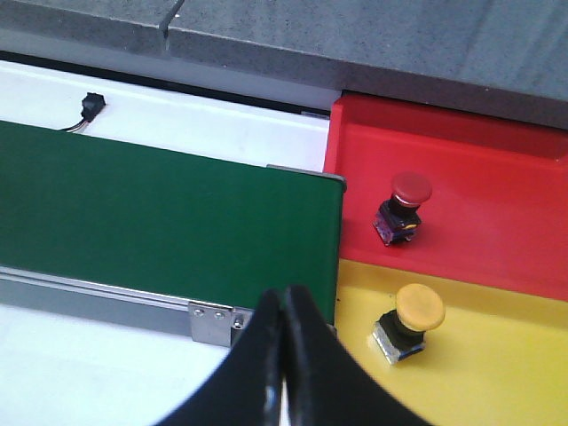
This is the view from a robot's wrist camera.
Can you tell how far point x=54, y=186 is from the camera in inches? Spell it out. Answer: fifteen inches
What is the depth value of point x=488, y=74 in inches? Spell it out. Answer: twenty inches
Length of the straight line joining point x=357, y=205 and point x=300, y=349 in inches? Spell it out. Answer: sixteen inches
Which is closer to where the photo was taken from, point x=516, y=140 or point x=90, y=279? Answer: point x=90, y=279
